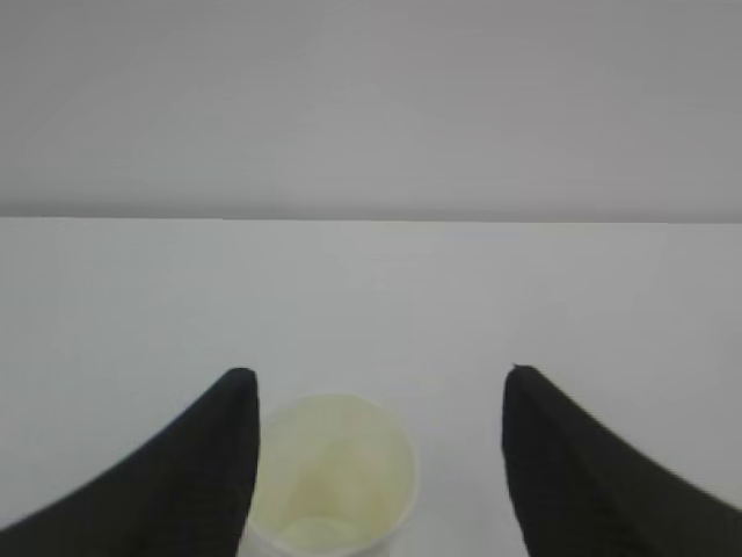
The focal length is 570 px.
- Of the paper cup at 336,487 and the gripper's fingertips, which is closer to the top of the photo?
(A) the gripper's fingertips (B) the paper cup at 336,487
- A
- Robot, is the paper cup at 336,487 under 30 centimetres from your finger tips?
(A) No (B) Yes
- B
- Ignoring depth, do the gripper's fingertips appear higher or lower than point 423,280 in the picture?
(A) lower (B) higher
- A
